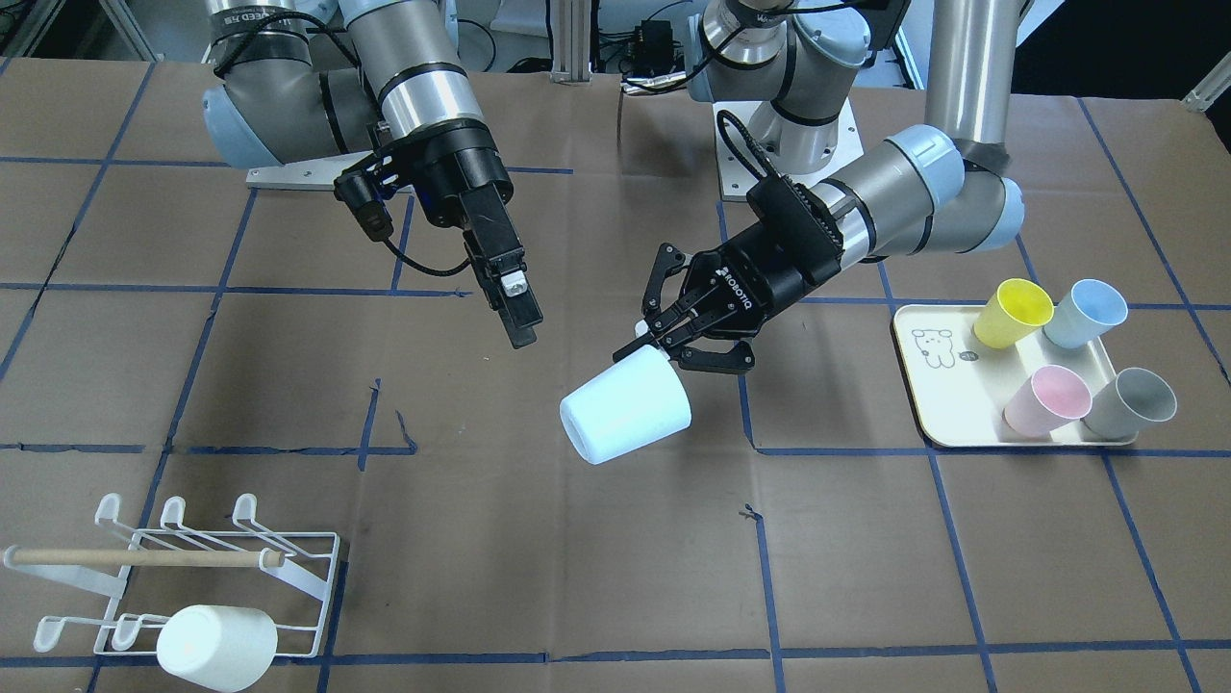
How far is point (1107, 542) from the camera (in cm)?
83.0
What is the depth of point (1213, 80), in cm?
121.6
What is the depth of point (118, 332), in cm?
90.4
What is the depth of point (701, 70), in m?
0.932
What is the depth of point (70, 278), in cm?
94.5
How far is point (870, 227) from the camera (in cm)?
54.5
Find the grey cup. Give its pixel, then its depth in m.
(1135, 400), 0.882 m
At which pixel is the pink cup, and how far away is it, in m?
(1055, 397), 0.880 m
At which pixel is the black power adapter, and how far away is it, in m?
(657, 50), 2.218 m
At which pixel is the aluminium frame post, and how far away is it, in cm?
(571, 19), 109.3 cm
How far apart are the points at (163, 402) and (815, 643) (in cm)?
85.3
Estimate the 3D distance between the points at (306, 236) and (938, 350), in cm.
93.4
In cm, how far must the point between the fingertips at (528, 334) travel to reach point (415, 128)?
18.1
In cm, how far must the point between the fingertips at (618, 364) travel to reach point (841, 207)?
21.5
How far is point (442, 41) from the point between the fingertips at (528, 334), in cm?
24.5
